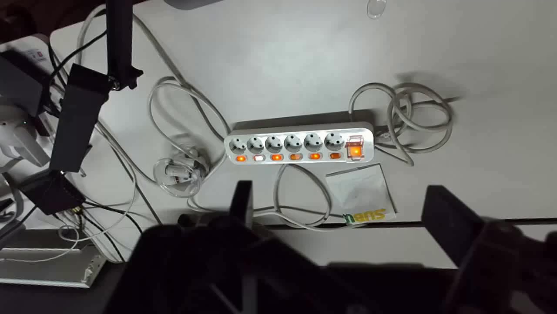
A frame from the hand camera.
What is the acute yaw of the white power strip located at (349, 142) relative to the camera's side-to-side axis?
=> 12°
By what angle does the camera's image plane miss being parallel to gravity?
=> 52°
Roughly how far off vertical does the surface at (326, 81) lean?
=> 90°
